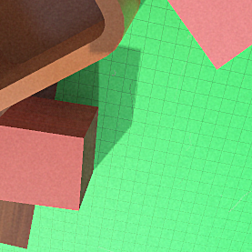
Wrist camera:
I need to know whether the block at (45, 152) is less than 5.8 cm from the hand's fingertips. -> no
